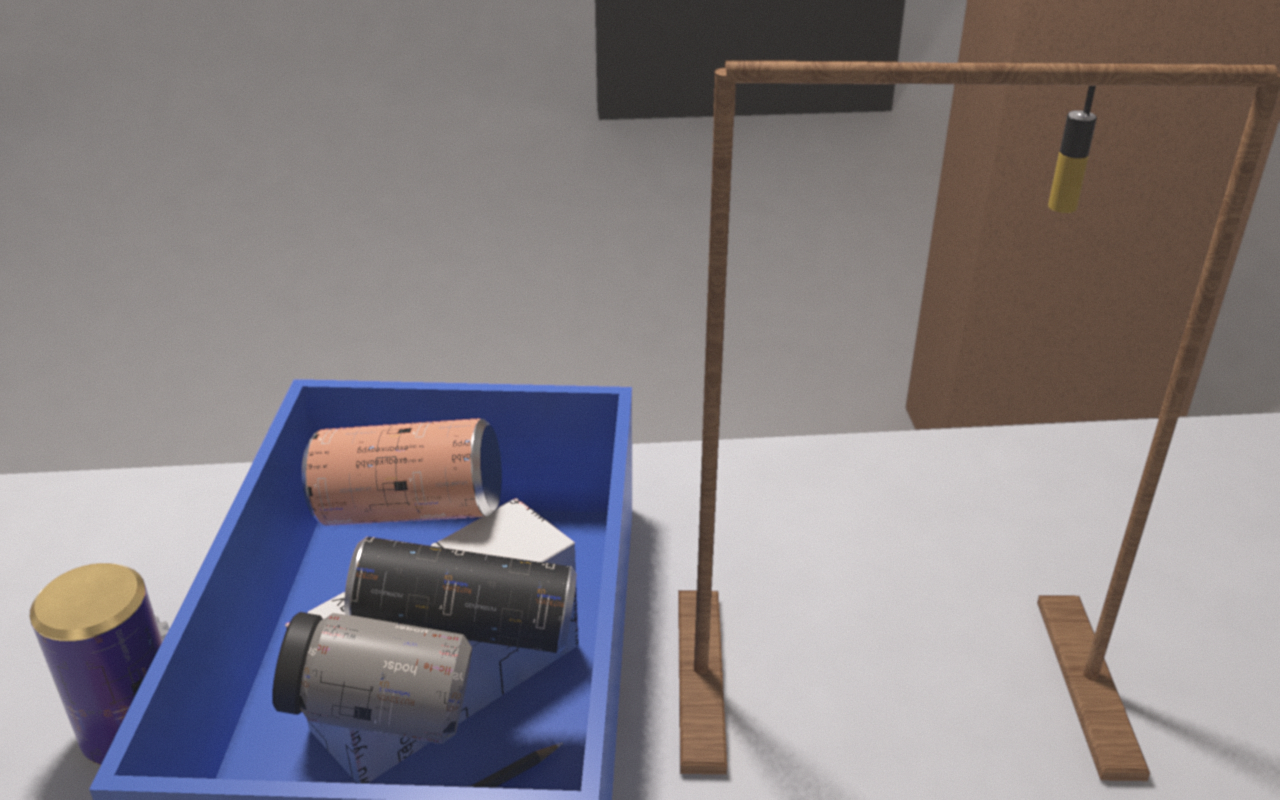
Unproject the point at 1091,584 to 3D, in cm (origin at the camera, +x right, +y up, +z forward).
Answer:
(34.2, -14.0, 91.9)

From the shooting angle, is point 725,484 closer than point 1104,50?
Yes

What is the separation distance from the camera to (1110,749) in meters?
0.775

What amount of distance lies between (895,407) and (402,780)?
1766mm

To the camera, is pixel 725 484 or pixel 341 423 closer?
pixel 341 423

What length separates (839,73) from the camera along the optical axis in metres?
0.590

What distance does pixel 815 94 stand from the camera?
3639mm

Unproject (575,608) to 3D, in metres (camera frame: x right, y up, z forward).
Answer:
(-0.045, -0.144, 0.839)

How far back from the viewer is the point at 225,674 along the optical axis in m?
0.779

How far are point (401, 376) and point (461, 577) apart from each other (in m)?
1.811

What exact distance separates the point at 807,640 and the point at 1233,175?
423 millimetres

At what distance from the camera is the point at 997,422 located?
2.138m

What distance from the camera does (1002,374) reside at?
208.0cm

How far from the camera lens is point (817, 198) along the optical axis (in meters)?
3.184

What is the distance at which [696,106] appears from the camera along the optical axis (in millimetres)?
3630

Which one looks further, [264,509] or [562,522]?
[562,522]

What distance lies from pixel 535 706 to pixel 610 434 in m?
0.223
